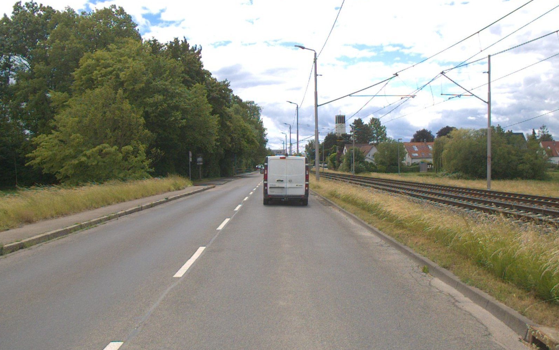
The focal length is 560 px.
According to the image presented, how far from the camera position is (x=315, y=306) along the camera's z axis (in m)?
6.29

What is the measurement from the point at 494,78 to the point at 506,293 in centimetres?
3309

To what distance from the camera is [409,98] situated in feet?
122

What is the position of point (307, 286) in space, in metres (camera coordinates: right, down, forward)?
(0.36, 1.38, 7.31)

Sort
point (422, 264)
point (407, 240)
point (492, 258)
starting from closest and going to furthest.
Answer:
point (492, 258) → point (422, 264) → point (407, 240)

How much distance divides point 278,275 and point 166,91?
157 feet

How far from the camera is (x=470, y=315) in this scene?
19.6 ft

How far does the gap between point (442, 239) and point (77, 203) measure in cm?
1415

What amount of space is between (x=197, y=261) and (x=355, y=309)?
3712 mm

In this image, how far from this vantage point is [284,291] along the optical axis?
23.3ft

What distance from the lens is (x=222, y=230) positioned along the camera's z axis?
13.6m

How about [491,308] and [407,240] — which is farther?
[407,240]

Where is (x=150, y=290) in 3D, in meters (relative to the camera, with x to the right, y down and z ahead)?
(-1.60, 1.36, 7.02)

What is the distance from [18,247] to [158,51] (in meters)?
54.4

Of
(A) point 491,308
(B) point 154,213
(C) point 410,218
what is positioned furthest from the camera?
(B) point 154,213

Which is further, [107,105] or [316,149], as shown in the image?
[107,105]

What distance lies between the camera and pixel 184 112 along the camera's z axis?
177 feet

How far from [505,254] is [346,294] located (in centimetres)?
209

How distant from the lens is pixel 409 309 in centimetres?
621

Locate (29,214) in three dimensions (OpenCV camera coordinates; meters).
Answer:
(-6.91, 1.02, 15.73)

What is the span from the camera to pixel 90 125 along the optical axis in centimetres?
4382

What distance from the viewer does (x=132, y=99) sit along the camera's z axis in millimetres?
50532

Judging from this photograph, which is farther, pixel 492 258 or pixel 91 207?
pixel 91 207
